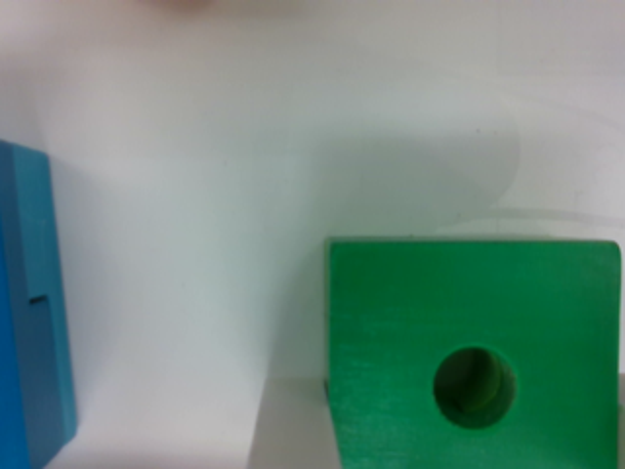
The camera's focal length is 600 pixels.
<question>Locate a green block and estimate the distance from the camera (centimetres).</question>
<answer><411, 323>, 12.3 centimetres</answer>
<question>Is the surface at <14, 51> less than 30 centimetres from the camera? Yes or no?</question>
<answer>Yes</answer>
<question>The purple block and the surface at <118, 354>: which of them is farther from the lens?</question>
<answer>Not in frame</answer>
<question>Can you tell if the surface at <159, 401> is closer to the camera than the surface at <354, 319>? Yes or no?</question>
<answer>No</answer>
